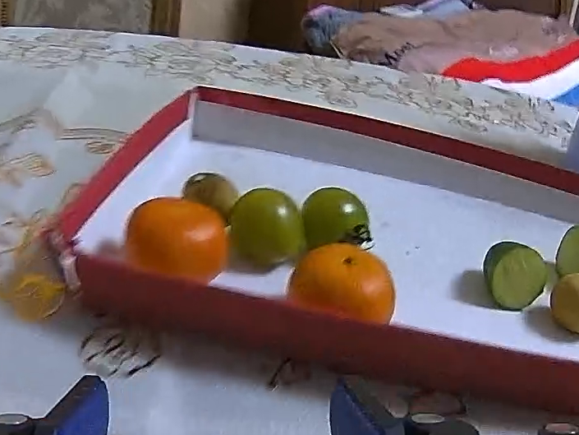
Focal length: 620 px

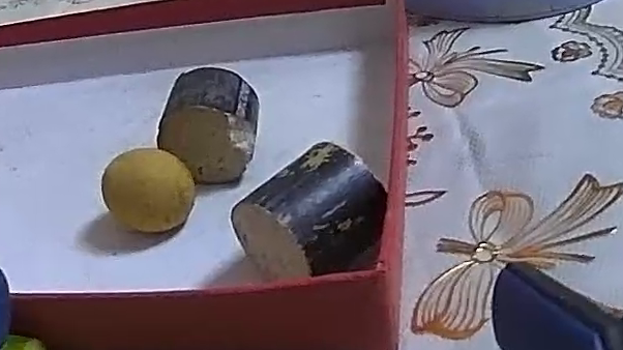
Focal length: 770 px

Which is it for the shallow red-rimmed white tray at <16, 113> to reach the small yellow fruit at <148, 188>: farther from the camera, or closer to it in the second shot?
Closer
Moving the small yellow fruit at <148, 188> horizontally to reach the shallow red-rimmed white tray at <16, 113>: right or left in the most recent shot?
Left
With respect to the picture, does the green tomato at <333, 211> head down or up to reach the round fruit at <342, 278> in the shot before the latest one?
Down
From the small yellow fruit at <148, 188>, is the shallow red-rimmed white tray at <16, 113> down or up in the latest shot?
Up
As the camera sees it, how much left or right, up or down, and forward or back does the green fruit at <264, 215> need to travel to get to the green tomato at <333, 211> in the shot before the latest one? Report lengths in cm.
3.3 cm right, then 0.3 cm up, then 1.2 cm forward
